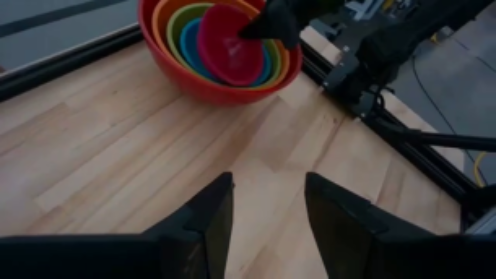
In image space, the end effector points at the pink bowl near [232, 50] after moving up.
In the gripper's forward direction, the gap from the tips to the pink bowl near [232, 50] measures 32.6cm.
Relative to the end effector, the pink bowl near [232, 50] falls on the left.
